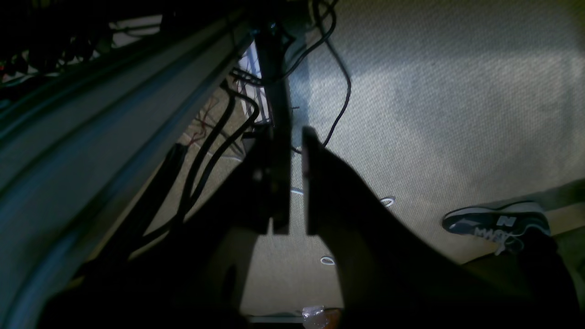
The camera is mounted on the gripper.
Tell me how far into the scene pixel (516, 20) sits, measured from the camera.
It's roughly 7.0 inches from the lens.

